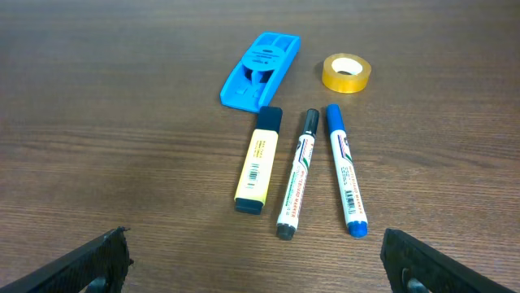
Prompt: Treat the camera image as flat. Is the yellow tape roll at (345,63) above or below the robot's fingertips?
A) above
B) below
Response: A

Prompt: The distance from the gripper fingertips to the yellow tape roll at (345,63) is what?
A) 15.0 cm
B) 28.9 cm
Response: B

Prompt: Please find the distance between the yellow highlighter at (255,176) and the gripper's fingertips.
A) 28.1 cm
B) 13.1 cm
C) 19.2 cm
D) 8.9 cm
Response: B

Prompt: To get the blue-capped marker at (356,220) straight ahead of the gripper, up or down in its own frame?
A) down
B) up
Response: A

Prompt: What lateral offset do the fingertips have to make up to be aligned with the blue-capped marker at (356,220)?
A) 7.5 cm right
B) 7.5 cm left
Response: A

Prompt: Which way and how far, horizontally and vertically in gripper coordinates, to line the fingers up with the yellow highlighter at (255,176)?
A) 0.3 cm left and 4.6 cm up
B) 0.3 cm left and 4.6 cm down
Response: B

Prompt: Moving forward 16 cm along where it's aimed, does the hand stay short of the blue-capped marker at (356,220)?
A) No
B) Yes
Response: A

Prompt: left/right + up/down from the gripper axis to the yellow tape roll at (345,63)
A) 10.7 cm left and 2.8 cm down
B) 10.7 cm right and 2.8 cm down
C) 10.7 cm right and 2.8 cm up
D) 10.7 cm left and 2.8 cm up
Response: C

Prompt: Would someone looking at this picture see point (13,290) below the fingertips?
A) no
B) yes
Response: B

